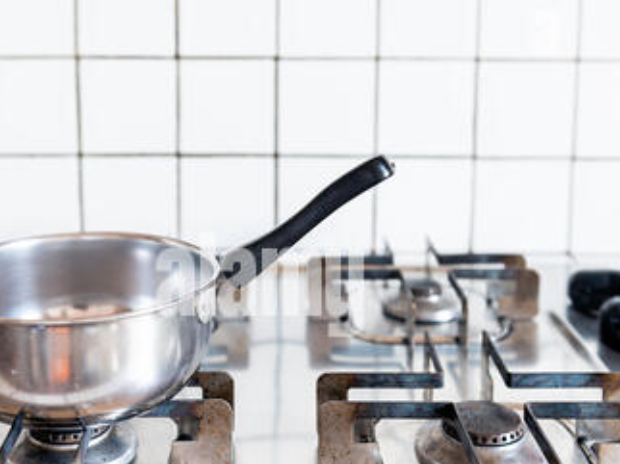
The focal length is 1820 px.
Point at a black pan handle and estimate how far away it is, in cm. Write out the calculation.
Pixel: (303, 222)
Endpoints: (224, 278), (387, 160)
Size in the image = sqrt((387 - 224)^2 + (278 - 160)^2) = 201 px
Actual size ≈ 13.1 cm
Depth = focal length * actual size / size in the image = 1820 * 13.1 / 201 = 118.6 cm
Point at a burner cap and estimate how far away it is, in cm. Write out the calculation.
Pixel: (490, 447)
Endpoints: (416, 438), (543, 457)
Size in the image = sqrt((543 - 416)^2 + (457 - 438)^2) = 128 px
Actual size ≈ 7.8 cm
Depth = focal length * actual size / size in the image = 1820 * 7.8 / 128 = 110.9 cm
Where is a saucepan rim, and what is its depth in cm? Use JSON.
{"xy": [72, 235], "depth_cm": 118.6}
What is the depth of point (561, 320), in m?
1.37
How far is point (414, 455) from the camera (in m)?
1.12
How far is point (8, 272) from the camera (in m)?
1.17
